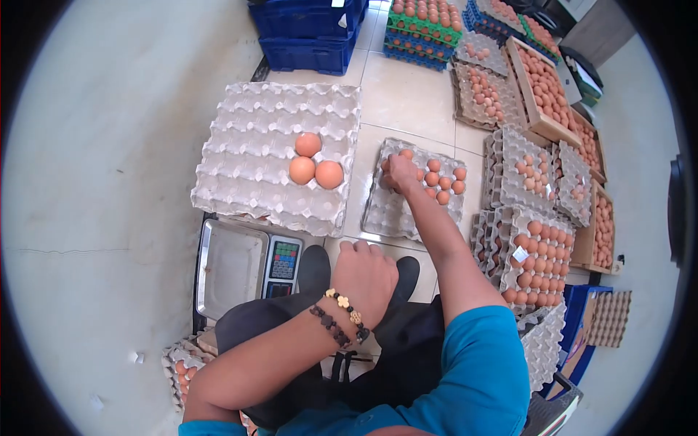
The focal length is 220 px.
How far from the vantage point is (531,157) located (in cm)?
58.6

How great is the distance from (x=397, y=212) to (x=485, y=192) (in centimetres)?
36.4

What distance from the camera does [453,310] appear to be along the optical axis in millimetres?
243

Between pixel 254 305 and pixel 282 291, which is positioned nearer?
pixel 254 305

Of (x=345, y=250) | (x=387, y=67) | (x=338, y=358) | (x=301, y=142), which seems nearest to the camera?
(x=345, y=250)

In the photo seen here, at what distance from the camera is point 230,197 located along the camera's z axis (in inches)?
13.71

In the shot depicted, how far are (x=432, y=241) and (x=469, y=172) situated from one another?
0.519 meters

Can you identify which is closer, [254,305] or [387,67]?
[254,305]

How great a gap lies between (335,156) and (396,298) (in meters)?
0.426

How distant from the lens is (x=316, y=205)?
382mm

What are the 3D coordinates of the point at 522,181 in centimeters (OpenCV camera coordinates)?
(61.2, -10.0, 58.0)

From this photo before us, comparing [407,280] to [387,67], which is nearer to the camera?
[407,280]

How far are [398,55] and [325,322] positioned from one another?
0.989m

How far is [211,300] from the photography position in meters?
0.583

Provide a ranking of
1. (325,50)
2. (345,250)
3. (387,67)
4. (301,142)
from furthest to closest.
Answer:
(387,67)
(325,50)
(301,142)
(345,250)

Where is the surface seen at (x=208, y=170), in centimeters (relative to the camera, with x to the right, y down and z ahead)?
(-26.3, -7.9, 37.0)

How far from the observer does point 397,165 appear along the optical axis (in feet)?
1.819

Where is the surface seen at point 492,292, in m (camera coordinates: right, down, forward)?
(0.197, 0.108, 0.235)

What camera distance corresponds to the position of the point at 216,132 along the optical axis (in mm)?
376

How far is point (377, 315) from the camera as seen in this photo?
20.4 cm

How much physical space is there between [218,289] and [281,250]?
24.9 centimetres

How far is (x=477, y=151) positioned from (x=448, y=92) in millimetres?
282

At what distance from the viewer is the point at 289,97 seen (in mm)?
393
